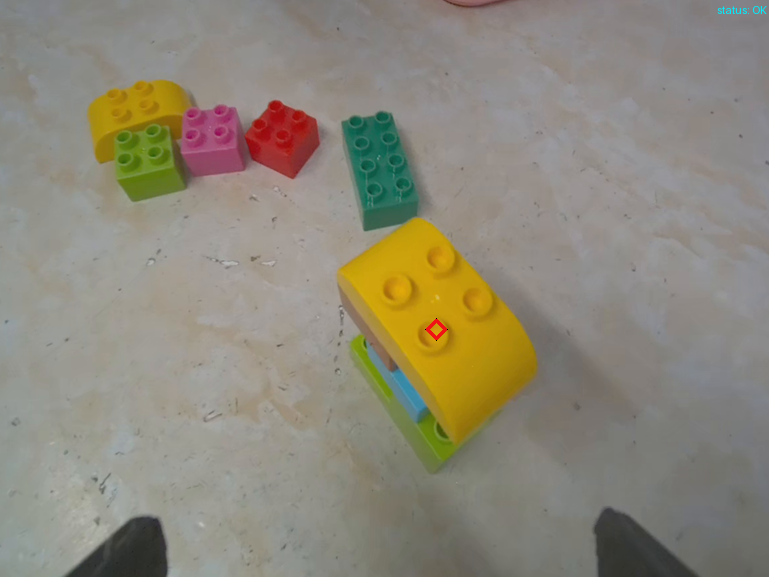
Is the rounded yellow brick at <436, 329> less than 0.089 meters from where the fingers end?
Yes
